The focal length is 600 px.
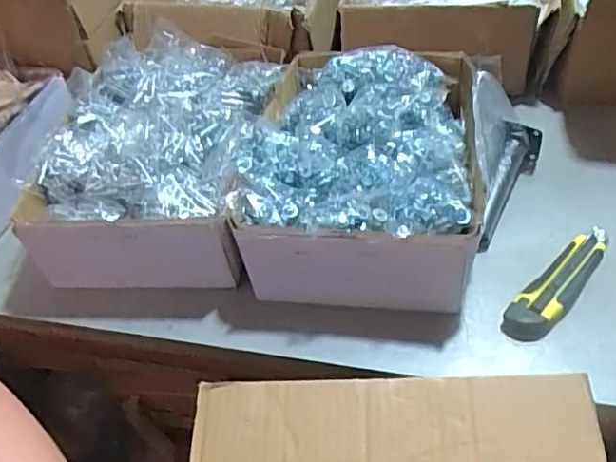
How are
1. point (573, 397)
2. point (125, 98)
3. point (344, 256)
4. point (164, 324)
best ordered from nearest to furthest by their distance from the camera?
point (573, 397) < point (344, 256) < point (164, 324) < point (125, 98)

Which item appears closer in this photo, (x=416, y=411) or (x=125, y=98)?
(x=416, y=411)

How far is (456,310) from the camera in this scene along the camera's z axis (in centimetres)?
55.7

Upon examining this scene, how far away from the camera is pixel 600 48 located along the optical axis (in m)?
0.68

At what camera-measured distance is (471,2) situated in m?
0.70

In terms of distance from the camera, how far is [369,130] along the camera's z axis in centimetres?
57.9

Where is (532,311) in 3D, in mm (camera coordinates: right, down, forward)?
(204, 73, 533)

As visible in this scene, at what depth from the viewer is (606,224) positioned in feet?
1.99

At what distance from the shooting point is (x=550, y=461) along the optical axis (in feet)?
1.31

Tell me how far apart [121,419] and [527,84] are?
0.85 meters

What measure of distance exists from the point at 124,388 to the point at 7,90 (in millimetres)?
533

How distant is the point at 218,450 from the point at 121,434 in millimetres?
683

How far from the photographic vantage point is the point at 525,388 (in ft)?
1.38

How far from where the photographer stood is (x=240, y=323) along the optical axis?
0.59 metres

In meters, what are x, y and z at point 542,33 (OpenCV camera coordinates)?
(0.276, -0.233, 0.691)

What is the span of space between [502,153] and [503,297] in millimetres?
176

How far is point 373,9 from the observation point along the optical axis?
2.384 ft

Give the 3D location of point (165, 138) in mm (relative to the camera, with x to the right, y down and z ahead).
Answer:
(-146, -95, 622)

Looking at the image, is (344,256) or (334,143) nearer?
(344,256)

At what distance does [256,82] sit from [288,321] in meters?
0.27

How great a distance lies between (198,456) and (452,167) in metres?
0.34

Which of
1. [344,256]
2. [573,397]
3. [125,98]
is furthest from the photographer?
[125,98]

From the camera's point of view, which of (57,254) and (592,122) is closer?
(57,254)
